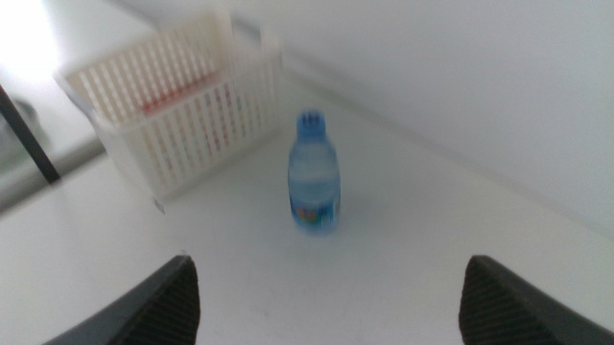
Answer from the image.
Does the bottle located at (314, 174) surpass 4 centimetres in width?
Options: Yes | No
Yes

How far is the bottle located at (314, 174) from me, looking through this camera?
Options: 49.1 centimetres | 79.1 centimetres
49.1 centimetres

